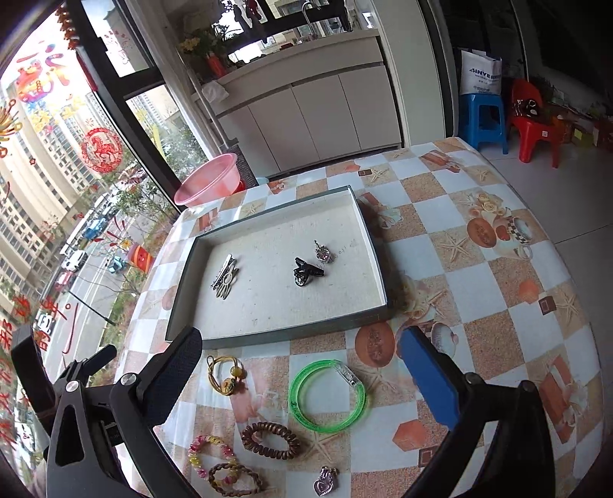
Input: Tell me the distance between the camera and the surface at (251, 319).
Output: About 29.1 cm.
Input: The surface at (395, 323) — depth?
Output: About 22.7 cm.
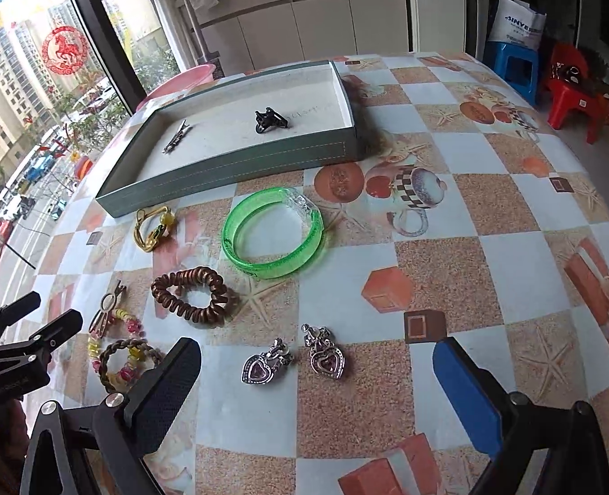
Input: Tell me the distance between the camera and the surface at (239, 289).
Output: About 18.3 cm.
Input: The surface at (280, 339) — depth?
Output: About 14.6 cm.
